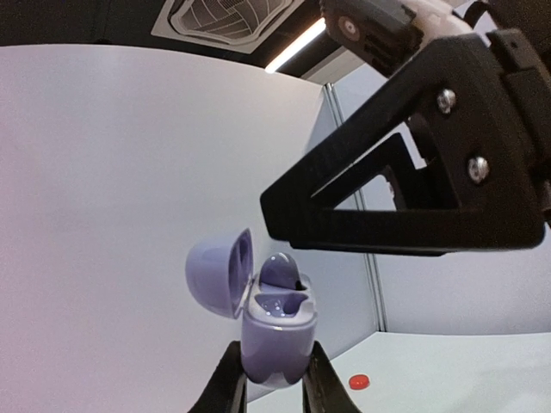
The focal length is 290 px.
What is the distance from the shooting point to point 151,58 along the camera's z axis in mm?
665

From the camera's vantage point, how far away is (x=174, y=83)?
0.693 meters

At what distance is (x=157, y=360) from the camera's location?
52.9cm

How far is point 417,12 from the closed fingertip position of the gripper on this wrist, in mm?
153

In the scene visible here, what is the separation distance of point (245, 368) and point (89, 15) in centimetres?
237.7

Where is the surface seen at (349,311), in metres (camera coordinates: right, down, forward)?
(0.250, 0.356, 0.889)

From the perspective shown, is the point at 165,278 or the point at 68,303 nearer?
the point at 68,303

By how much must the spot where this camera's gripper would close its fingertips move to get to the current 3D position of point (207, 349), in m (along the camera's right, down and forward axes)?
(-0.150, 0.282, 0.506)

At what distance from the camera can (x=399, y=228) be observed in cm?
7.5

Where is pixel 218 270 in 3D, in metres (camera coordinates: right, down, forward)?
(-0.014, 0.018, 0.073)

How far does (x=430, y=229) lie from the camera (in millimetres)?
70

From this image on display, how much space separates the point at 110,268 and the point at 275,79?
2.449ft

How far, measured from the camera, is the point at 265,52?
2.471 m

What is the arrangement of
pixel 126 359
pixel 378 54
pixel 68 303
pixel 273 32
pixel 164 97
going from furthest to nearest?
1. pixel 273 32
2. pixel 164 97
3. pixel 126 359
4. pixel 68 303
5. pixel 378 54

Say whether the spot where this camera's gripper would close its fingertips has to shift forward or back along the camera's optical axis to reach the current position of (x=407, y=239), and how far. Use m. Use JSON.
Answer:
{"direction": "back", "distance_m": 0.019}

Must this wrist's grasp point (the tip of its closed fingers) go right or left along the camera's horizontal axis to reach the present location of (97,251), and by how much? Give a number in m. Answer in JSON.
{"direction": "left", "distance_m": 0.354}

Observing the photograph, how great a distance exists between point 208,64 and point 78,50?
369mm

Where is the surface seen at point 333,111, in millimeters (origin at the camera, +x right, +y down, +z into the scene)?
(228, -343, 1056)

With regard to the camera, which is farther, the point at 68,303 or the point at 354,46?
the point at 68,303

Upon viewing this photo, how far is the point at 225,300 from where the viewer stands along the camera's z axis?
0.073 m

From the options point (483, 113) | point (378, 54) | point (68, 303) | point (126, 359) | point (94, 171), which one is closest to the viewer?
point (483, 113)

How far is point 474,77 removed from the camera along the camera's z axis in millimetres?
62

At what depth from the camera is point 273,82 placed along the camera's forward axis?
90.7cm

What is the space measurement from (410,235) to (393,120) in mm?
32

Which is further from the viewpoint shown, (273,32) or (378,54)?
(273,32)

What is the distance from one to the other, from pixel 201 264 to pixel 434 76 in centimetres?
8.2

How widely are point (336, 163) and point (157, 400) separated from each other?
0.662 meters
